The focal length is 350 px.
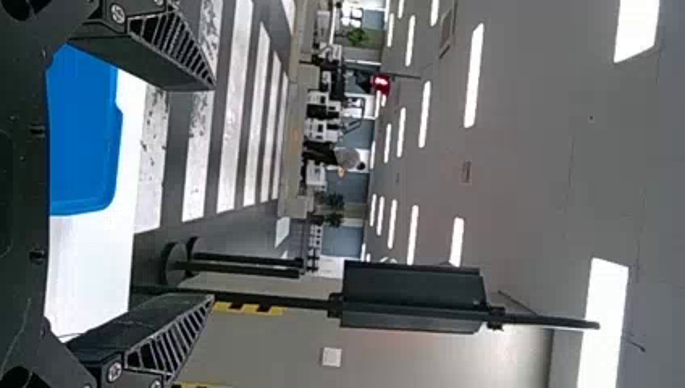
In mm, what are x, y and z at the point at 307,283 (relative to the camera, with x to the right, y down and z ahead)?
(-266, 684, 2609)

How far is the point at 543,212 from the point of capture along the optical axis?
8.602 ft

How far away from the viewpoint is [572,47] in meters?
2.45

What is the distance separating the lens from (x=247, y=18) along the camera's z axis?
11.485ft

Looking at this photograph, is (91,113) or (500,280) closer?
(91,113)

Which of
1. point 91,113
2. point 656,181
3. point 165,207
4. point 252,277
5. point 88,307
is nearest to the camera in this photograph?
point 91,113

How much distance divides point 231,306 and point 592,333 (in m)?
2.20

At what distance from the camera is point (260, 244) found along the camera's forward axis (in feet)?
16.66

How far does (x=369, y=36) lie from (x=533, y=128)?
8292mm

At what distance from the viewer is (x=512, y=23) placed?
335.2 centimetres

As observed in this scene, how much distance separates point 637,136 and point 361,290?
5.501 feet

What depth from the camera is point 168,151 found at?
2145 mm

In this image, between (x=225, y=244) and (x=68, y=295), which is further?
(x=225, y=244)

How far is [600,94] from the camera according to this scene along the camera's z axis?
7.019ft

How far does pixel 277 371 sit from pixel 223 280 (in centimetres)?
72.5

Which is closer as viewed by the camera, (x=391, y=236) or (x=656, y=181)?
(x=656, y=181)

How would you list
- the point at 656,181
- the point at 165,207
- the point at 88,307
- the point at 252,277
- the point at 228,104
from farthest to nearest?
the point at 228,104 > the point at 252,277 > the point at 165,207 > the point at 656,181 > the point at 88,307

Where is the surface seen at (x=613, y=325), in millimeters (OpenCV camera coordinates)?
(1455, 723, 1869)

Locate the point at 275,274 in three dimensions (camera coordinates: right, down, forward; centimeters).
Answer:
(-45.0, 54.4, 231.6)

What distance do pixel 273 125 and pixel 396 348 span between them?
3.81 metres

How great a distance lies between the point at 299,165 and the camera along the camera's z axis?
21.915 ft

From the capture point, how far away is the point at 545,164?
2657 millimetres

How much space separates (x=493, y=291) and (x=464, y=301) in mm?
1847
